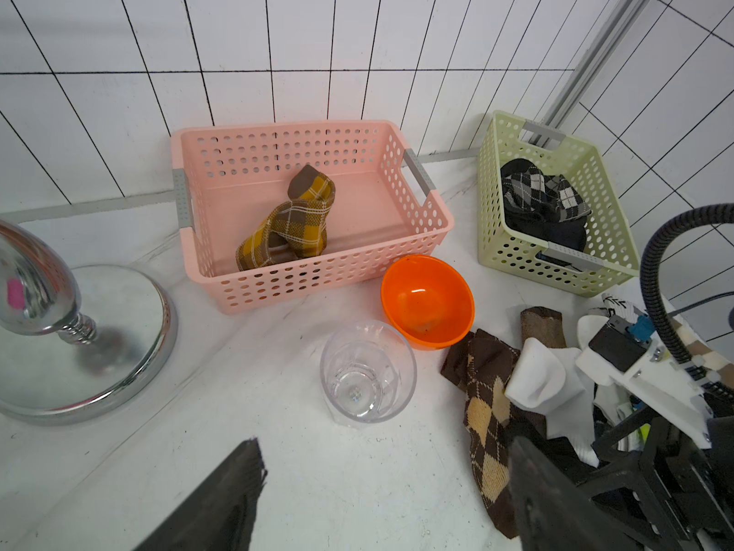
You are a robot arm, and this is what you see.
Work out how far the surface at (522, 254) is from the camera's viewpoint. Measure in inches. Approx. 16.6 in
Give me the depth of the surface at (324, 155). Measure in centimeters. Approx. 47.2 cm
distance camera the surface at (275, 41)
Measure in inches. Approx. 14.3 in
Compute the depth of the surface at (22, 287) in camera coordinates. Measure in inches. Approx. 8.9 in
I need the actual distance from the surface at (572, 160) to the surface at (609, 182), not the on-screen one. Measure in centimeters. Approx. 10.8 cm
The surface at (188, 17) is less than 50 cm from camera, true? Yes
